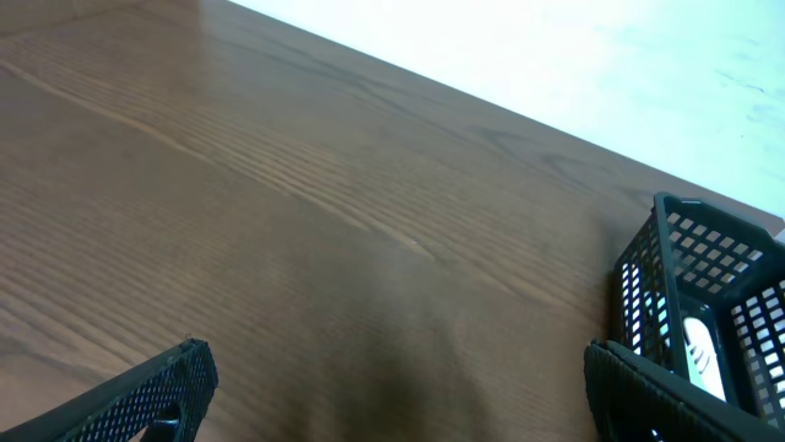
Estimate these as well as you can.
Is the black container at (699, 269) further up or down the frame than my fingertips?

up

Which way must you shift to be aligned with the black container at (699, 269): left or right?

right

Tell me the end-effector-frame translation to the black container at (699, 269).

right by 28.2 cm, down by 12.9 cm, forward by 23.9 cm

